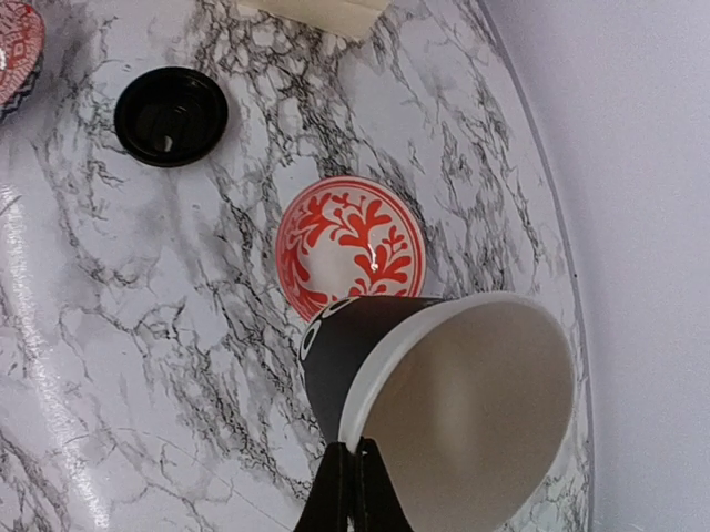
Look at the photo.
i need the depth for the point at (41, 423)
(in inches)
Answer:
roughly 8.2 in
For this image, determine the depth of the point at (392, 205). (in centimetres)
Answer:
roughly 28.6 cm
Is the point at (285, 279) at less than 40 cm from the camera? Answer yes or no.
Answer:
yes
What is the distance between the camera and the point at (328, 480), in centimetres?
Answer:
roughly 7.2 cm
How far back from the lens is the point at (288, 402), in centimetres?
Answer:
roughly 29.1 cm
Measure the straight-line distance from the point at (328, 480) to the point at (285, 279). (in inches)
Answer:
roughly 7.2 in
